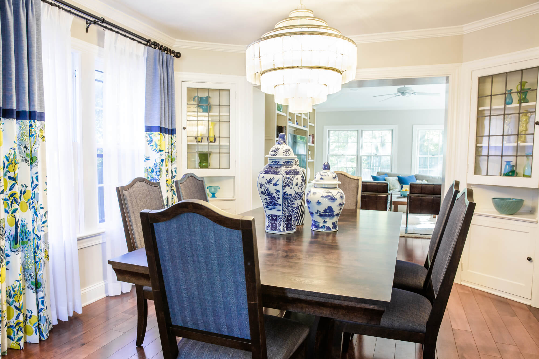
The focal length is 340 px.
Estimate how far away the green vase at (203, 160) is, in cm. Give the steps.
Edges: (204, 151), (204, 168)
True span: about 20.1 cm
Span in pixels = 168 - 151 = 17 px
Distance = focal length * true span / span in pixels = 340 * 20.1 / 17 = 402.0 cm
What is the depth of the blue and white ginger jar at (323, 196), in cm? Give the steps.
Edges: (325, 162), (325, 231)
True span: about 39.4 cm
Span in pixels = 231 - 162 = 69 px
Distance = focal length * true span / span in pixels = 340 * 39.4 / 69 = 194.1 cm
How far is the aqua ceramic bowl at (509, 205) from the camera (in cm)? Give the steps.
Edges: (492, 202), (523, 203)
True span: about 27.7 cm
Span in pixels = sqrt((523 - 492)^2 + (203 - 202)^2) = 31 px
Distance = focal length * true span / span in pixels = 340 * 27.7 / 31 = 303.8 cm
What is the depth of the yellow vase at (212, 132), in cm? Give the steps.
Edges: (211, 121), (211, 142)
True span: about 24.3 cm
Span in pixels = 142 - 121 = 21 px
Distance = focal length * true span / span in pixels = 340 * 24.3 / 21 = 393.4 cm
